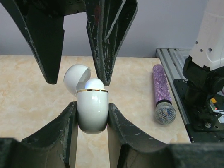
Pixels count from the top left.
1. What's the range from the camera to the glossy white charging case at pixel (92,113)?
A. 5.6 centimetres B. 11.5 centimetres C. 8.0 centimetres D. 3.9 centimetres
B
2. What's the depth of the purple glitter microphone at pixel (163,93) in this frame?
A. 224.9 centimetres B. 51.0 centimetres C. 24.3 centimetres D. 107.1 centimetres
B
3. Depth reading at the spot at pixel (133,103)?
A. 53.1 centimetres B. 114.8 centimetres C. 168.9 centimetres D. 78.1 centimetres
A
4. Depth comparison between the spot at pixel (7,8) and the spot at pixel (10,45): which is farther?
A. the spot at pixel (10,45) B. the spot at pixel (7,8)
A
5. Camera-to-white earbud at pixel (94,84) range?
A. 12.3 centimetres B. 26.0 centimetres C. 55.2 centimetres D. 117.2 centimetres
A
